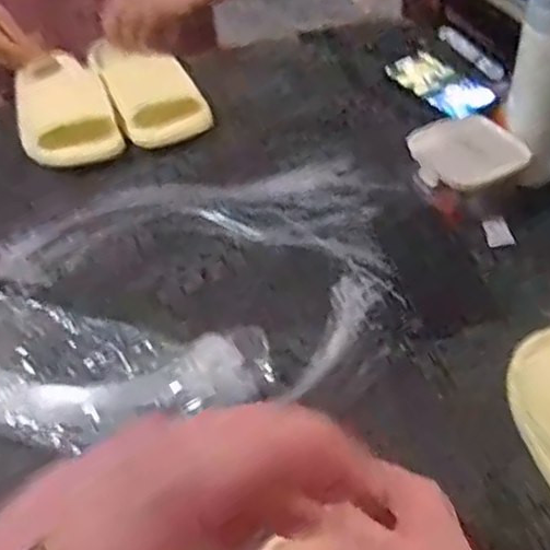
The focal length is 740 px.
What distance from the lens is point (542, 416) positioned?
562 mm

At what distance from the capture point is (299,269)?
730 mm

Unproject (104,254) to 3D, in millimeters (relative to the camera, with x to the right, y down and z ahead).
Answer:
(-167, -23, 763)

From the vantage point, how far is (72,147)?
2.890 feet

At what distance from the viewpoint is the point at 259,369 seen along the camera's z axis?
625 mm

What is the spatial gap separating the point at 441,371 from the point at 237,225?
27.3 cm

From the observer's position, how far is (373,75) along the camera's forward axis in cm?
99.3

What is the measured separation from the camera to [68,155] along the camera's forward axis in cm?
87.8

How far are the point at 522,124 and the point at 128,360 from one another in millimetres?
497

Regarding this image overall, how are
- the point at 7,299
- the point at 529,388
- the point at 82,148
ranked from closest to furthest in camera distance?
the point at 529,388 < the point at 7,299 < the point at 82,148

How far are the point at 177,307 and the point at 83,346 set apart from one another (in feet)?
0.293

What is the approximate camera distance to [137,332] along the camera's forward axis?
0.686 metres

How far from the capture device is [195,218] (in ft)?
2.616

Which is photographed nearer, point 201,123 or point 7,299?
point 7,299

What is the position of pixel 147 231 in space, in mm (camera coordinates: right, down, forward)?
(-130, -47, 786)

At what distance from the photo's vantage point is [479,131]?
0.777 m

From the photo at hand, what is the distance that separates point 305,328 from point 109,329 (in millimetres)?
176

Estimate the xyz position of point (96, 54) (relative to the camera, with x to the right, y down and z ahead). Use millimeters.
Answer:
(-240, -303, 1023)

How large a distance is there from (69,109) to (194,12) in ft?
0.871

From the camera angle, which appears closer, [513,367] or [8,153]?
[513,367]

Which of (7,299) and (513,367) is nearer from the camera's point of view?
(513,367)

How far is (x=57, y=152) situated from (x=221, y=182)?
194 mm

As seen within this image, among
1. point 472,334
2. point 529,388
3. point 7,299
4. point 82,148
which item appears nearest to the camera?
point 529,388
